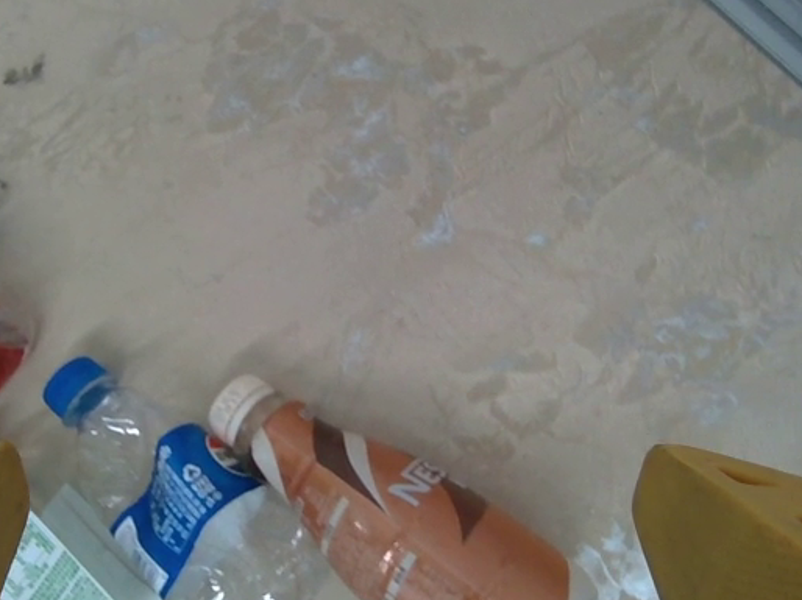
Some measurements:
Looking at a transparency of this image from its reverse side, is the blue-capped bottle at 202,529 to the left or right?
right

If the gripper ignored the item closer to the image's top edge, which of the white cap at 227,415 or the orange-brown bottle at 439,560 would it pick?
the orange-brown bottle

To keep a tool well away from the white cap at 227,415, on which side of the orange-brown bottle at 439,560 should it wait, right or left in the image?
right

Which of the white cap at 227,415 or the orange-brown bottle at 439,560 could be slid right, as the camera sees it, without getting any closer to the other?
the orange-brown bottle

